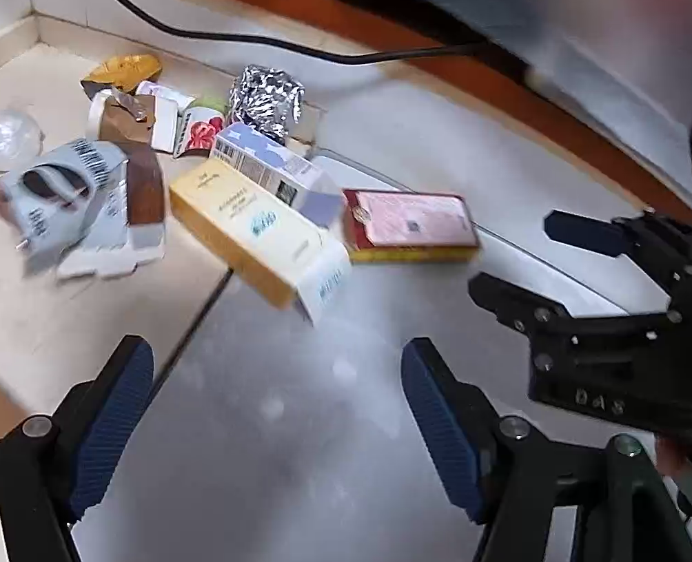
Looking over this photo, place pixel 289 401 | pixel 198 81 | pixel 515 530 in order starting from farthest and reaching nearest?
1. pixel 198 81
2. pixel 289 401
3. pixel 515 530

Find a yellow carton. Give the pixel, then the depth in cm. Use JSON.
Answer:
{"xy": [256, 233], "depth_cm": 30.6}

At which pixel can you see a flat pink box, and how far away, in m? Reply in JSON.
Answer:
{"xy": [411, 222], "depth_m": 0.379}

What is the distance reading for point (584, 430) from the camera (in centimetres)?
35.5

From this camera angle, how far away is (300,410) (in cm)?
29.6

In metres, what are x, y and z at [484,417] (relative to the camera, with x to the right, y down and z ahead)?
(0.032, 0.031, 0.089)

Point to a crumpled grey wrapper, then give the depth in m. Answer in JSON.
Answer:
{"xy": [62, 200], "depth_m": 0.233}

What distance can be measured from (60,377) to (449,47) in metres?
0.388

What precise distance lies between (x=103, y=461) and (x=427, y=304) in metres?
0.324

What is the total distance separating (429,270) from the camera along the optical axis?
0.394 meters

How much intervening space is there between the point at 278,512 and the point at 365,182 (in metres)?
0.318

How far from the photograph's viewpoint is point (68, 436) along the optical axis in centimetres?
7.0

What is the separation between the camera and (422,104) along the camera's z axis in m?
0.365

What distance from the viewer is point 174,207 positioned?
1.056 ft

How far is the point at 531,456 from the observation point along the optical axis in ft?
0.251

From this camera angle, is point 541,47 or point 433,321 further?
point 433,321

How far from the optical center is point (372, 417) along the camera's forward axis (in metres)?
0.310

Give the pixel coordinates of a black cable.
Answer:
(221, 36)

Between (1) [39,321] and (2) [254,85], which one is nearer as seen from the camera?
(1) [39,321]

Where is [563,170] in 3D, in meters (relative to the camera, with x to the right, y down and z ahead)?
(0.214, -0.100, 0.362)

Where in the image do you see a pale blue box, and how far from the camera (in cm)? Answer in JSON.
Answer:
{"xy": [277, 168], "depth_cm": 33.2}

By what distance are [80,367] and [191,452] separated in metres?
0.100
